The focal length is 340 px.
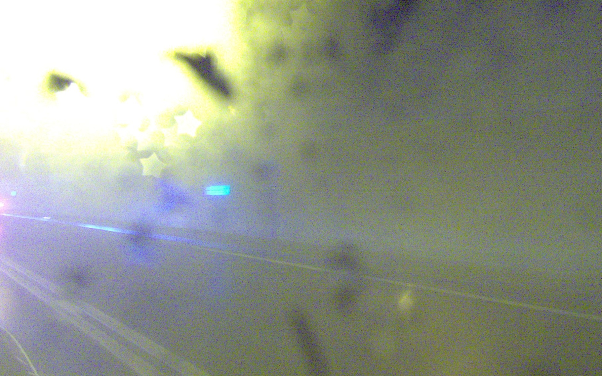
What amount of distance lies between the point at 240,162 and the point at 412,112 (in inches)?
207

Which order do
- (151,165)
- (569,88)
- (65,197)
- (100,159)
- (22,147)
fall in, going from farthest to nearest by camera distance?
1. (22,147)
2. (65,197)
3. (100,159)
4. (151,165)
5. (569,88)

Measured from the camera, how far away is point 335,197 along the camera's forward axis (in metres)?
7.87

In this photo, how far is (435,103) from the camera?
646 centimetres

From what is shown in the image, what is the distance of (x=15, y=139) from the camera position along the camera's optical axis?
2116 centimetres

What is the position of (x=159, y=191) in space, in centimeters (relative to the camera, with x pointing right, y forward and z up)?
(-551, 1290, -14)

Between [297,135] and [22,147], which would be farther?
[22,147]

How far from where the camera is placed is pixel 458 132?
245 inches

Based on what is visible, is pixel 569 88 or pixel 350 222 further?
pixel 350 222

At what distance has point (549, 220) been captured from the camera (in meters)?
5.38

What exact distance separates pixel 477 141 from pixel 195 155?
866cm

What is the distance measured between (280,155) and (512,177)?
5237 mm

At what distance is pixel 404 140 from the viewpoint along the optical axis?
6.87 meters

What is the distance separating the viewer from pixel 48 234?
1136 centimetres

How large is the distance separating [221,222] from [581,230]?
8488mm

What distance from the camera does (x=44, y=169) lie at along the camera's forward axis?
21.3 meters

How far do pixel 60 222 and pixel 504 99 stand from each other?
58.7ft

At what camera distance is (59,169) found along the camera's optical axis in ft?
64.9

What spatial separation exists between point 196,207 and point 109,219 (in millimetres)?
6628

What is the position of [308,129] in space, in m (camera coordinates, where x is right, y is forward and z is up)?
(0.19, 8.34, 1.42)

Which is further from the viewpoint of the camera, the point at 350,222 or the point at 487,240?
the point at 350,222

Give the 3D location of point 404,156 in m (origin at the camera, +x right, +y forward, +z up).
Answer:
(2.09, 6.87, 0.61)

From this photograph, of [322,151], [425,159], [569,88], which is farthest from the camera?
[322,151]
